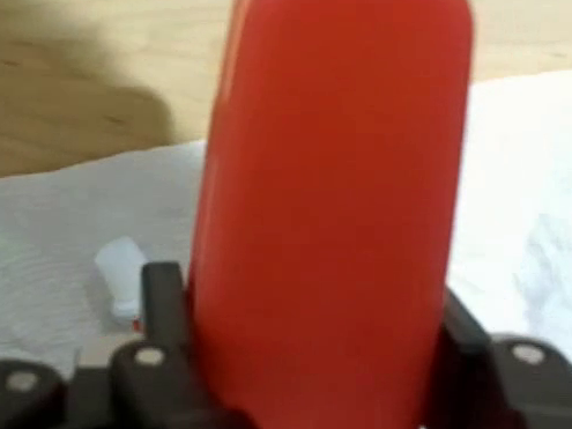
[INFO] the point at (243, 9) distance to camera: 0.142 meters
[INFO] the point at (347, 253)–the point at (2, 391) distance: 0.062 meters
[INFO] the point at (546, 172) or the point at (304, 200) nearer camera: the point at (304, 200)
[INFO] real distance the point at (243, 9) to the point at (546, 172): 0.204 meters
